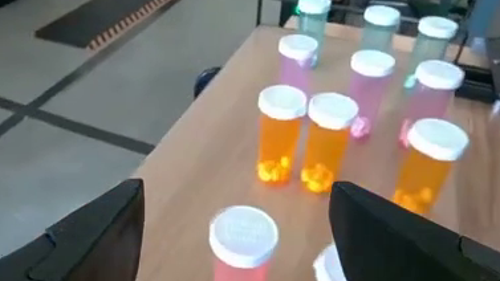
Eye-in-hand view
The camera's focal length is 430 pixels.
> Which direction word would mislead someone about where the pink bottle @ 244,228 is relative to the cap @ 332,109, left or right?
right
> Starting a slow downward pan at the top of the picture, which would a viewer see before the other: the pink bottle @ 244,228 or the cap @ 332,109?
the cap
> From the camera's view, would pushing the pink bottle @ 244,228 on its left side make it slide toward the cap @ 332,109?
yes
